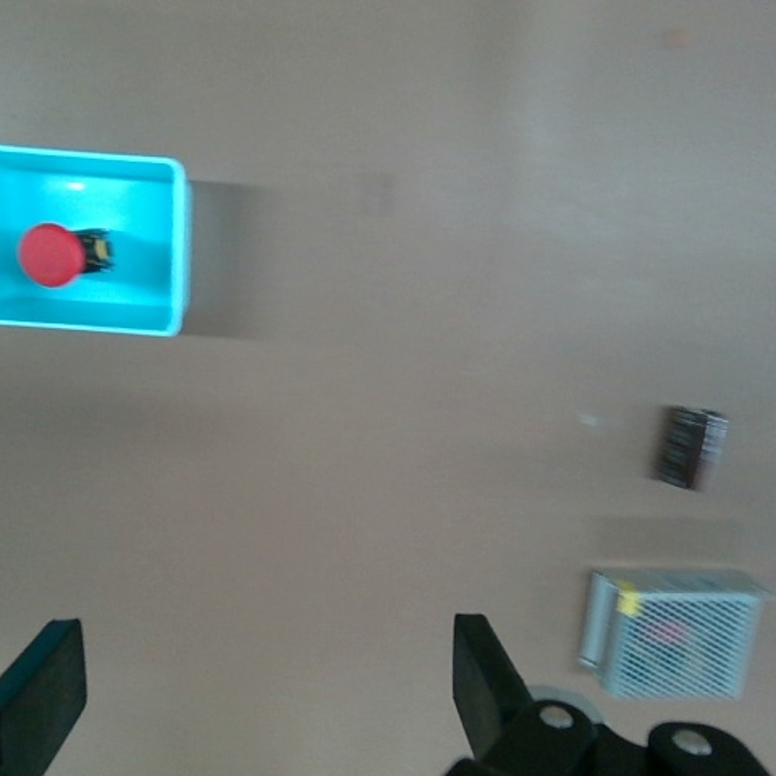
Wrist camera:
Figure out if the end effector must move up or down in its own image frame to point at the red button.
Up
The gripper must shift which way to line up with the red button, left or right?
Left
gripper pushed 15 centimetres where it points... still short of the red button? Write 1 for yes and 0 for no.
1
